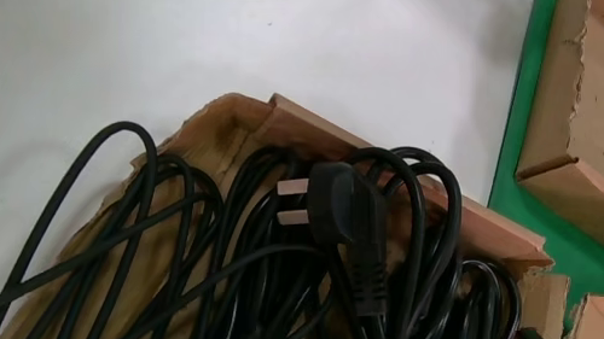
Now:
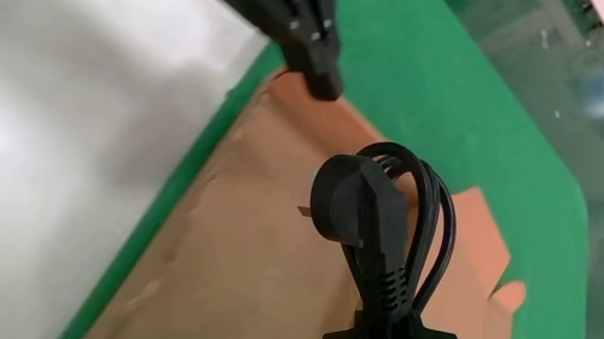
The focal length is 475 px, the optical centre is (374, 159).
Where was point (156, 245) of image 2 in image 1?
[552, 89]
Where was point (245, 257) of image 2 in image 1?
[587, 112]
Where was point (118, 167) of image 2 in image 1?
[491, 47]
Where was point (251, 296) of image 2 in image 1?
[599, 141]
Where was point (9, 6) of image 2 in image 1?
out of view
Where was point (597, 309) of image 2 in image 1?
out of view
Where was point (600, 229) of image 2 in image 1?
out of view
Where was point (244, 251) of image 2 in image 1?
[585, 107]
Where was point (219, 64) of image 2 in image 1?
out of view
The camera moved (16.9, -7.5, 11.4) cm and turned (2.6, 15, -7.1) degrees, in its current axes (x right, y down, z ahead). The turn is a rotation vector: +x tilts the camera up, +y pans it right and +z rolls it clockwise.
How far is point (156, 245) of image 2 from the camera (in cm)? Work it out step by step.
Same point in image 1: (552, 89)
Lens distortion: small
With the camera's turn undone = (552, 89) rotated by (-2.6, -15, 7.1) degrees = (425, 128)
Disparity in x = 425 − 156 = 269 px
Pixels from centre = 425 − 374 = 51 px
Depth = (focal length × move right − pixels from centre × move ahead) / disparity = (475 × 16.9 − 51 × 11.4) / 269 = (8027.5 − 581.4) / 269 = 7446.1 / 269 = 27.7 cm
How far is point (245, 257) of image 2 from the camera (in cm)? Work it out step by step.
Same point in image 1: (587, 112)
Lens distortion: small
With the camera's turn undone = (587, 112) rotated by (-2.6, -15, 7.1) degrees = (453, 154)
Disparity in x = 453 − 245 = 208 px
Pixels from centre = 453 − 374 = 79 px
Depth = (focal length × move right − pixels from centre × move ahead) / disparity = (475 × 16.9 − 79 × 11.4) / 208 = (8027.5 − 900.6) / 208 = 7126.9 / 208 = 34.3 cm
